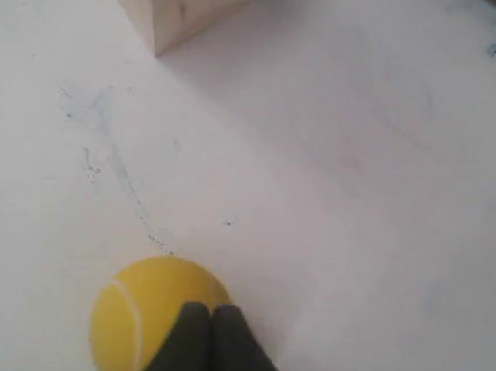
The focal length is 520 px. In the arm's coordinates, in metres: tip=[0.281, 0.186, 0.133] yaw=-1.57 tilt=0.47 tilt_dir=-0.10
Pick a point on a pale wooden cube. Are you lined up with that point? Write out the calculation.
Pale wooden cube: pixel (171, 5)
Going straight down, the gripper lands at: (189, 302)
Offset right in the picture ≈ -0.012 m
Offset up in the picture ≈ 0.124 m
Picture right, in the arm's axes = (cos(yaw), sin(yaw)) = (cos(-1.57), sin(-1.57)) = (0.001, -1.000)
Picture up, in the arm's axes = (-sin(yaw), cos(yaw)) = (1.000, 0.001)
Move = offset right · picture right + offset up · picture up = -0.012 · (0.001, -1.000) + 0.124 · (1.000, 0.001) = (0.124, 0.012) m
Goal = tip + move = (0.281, 0.186) + (0.124, 0.012) = (0.405, 0.198) m
Length of the move = √(0.124² + 0.012²) = 0.125 m
Lined up (within 0.02 m)? 0.125 ≥ 0.02, so no
